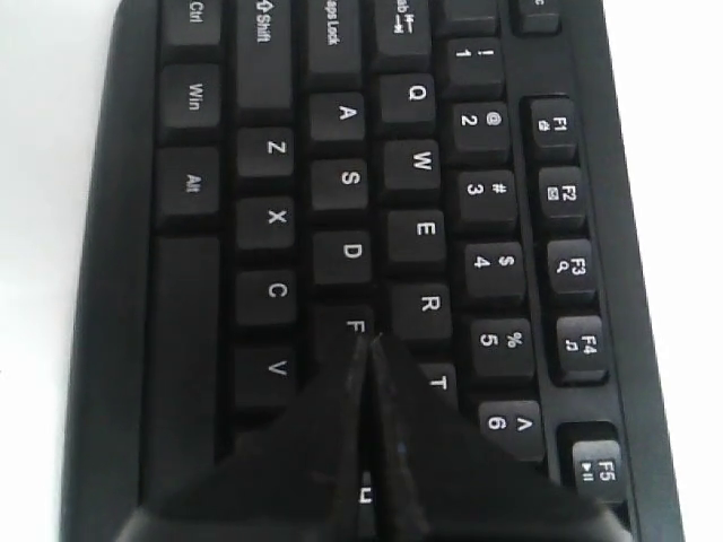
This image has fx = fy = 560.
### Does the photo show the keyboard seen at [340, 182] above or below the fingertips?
above

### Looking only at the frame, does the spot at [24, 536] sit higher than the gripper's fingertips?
no

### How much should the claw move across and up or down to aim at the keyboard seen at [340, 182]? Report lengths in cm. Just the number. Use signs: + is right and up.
-0.6, +3.9

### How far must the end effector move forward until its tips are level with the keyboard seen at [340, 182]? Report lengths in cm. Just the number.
4.1

